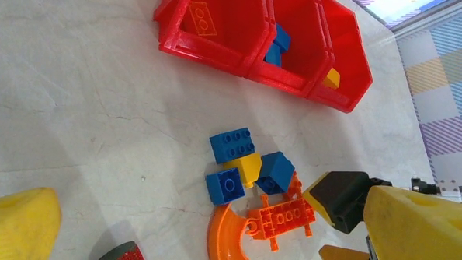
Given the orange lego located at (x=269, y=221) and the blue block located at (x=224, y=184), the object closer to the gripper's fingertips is the blue block.
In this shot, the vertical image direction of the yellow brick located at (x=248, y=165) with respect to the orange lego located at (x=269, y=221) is up.
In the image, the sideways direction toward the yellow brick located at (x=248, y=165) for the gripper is right.
